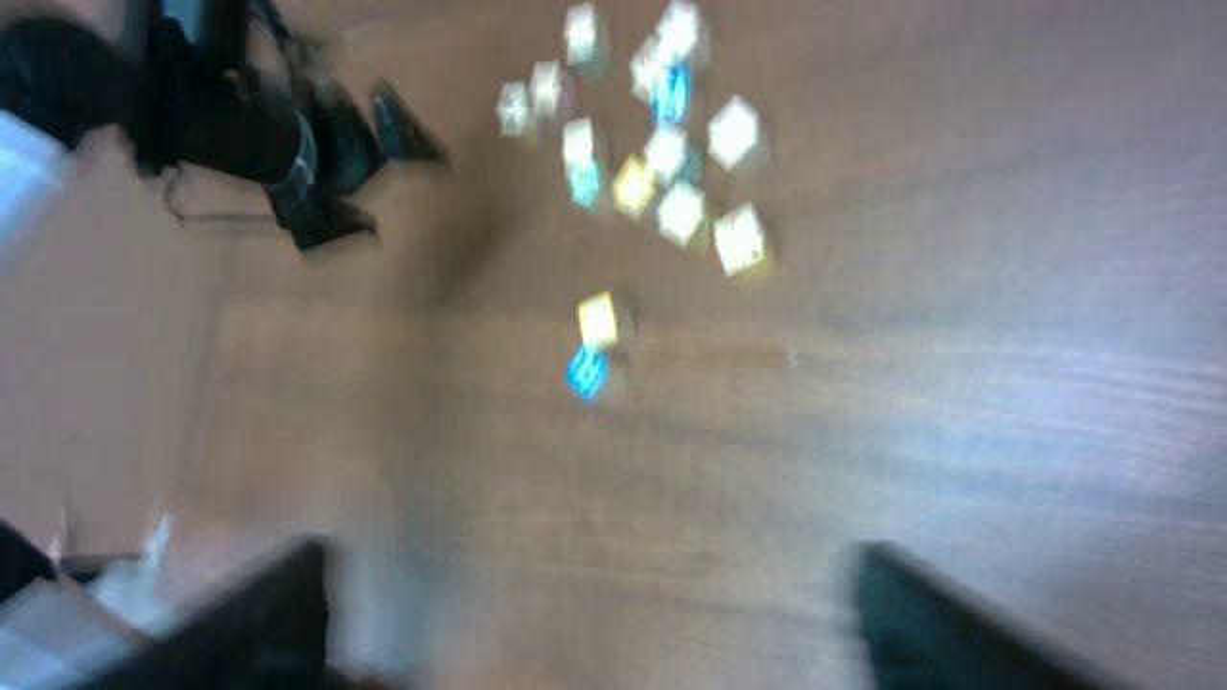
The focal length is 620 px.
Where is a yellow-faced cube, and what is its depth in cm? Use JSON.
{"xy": [633, 183], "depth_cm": 49.2}
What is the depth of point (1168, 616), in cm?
29.5
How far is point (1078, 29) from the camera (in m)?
0.367
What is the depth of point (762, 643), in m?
0.395
